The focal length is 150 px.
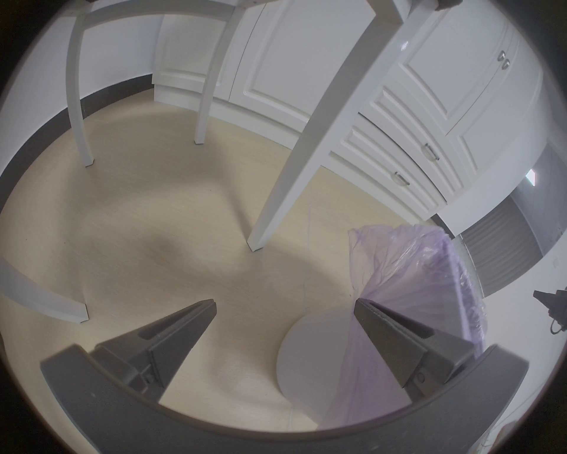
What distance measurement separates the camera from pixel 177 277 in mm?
200

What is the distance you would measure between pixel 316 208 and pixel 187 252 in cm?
34.6

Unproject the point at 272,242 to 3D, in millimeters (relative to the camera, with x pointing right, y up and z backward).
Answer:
(-22, -30, -312)

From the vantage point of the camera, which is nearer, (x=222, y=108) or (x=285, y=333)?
(x=285, y=333)

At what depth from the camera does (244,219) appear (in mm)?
313

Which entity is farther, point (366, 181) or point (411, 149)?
point (366, 181)

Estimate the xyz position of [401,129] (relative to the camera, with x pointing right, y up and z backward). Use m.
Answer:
(0.442, 0.366, -0.419)

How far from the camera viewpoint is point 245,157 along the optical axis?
1.449ft

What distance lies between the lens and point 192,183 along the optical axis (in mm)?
305

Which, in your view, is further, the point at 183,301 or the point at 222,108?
the point at 222,108

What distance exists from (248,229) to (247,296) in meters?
0.128

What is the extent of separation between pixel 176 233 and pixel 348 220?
46.8cm

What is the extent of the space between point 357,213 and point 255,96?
57.1cm

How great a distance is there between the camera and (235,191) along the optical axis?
346mm

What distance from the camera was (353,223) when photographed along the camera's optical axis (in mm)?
482

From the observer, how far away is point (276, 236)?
32.6cm

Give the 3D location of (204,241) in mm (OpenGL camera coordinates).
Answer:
(-137, -24, -252)

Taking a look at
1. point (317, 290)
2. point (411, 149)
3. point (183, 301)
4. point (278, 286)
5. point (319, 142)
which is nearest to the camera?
point (319, 142)

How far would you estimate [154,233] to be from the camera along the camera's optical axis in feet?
0.708

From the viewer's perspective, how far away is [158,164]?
290 millimetres

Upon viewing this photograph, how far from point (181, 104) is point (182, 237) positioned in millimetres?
646

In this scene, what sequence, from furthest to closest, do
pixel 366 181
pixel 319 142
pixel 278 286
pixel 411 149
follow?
pixel 366 181 → pixel 411 149 → pixel 278 286 → pixel 319 142

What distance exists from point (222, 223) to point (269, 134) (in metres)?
0.469
